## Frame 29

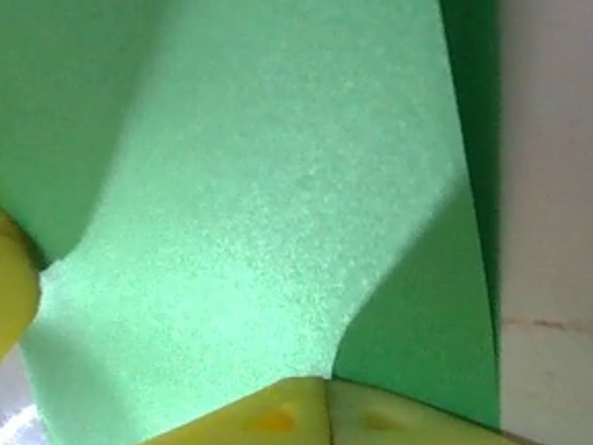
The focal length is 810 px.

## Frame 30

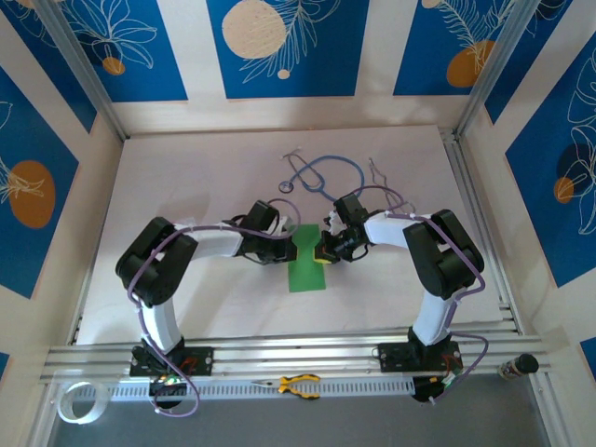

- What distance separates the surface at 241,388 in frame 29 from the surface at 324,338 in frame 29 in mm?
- 21 mm
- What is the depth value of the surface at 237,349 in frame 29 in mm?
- 101 mm
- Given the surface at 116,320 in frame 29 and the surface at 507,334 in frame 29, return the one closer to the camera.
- the surface at 507,334 in frame 29
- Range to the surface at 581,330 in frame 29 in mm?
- 66 mm
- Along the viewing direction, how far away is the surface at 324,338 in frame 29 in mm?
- 89 mm
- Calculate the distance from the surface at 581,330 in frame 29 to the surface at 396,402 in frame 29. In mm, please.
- 25 mm
